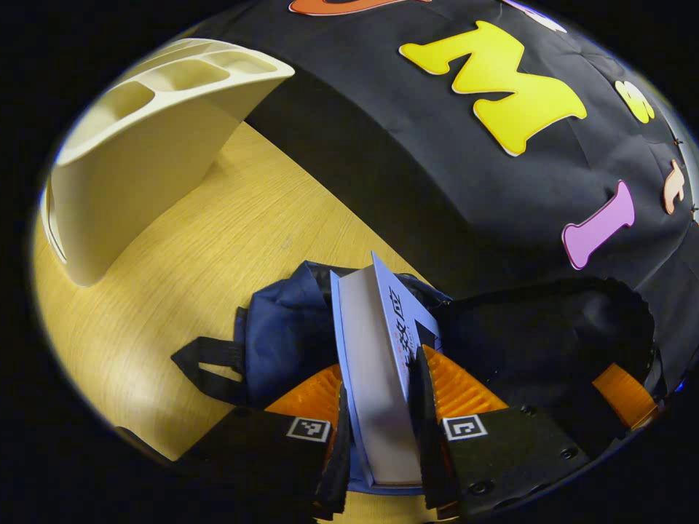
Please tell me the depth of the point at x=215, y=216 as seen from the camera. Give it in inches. 9.1 inches
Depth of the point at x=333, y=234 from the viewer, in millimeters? 384 millimeters
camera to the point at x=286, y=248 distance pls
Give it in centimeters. 29.0 centimeters
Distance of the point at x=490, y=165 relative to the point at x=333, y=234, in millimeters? 334 millimeters
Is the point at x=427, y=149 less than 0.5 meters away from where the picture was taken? Yes
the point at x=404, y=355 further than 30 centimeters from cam No
